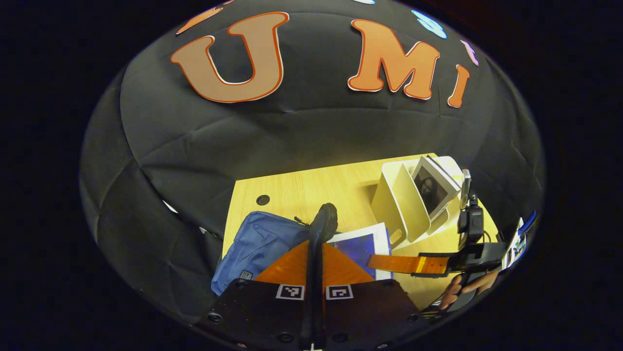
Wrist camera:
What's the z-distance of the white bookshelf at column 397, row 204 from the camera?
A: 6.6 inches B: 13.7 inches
B: 13.7 inches
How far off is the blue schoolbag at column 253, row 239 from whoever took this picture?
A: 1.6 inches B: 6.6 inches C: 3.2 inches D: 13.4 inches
D: 13.4 inches
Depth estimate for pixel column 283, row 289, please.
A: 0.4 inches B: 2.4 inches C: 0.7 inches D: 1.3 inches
B: 2.4 inches
